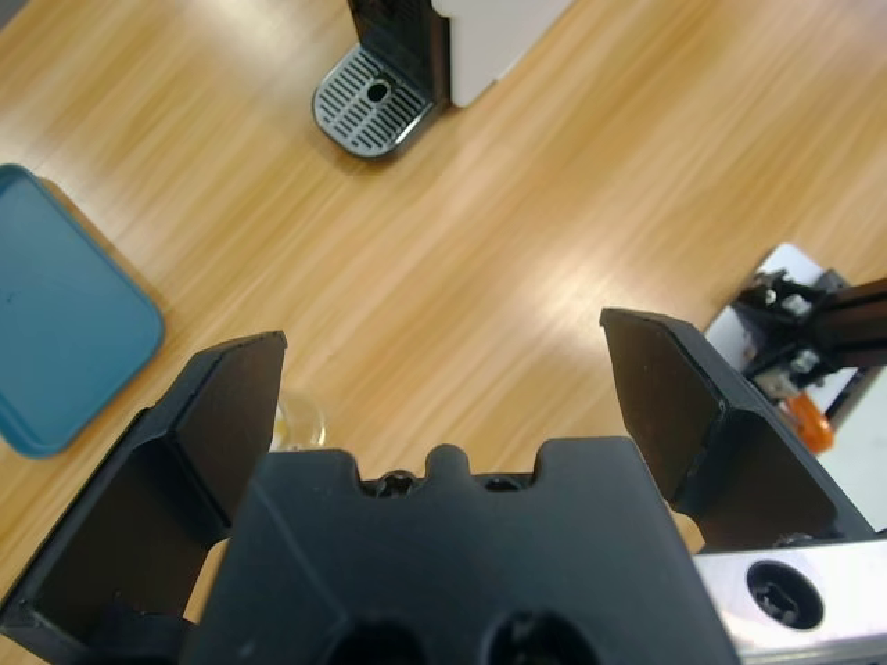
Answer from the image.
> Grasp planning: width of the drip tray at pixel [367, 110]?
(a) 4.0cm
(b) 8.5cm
(b) 8.5cm
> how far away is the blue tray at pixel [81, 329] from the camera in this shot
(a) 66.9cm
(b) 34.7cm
(b) 34.7cm
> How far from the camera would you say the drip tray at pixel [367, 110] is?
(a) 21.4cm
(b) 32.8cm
(b) 32.8cm
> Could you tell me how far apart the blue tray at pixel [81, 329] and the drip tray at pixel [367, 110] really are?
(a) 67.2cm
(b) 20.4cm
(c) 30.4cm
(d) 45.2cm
(c) 30.4cm
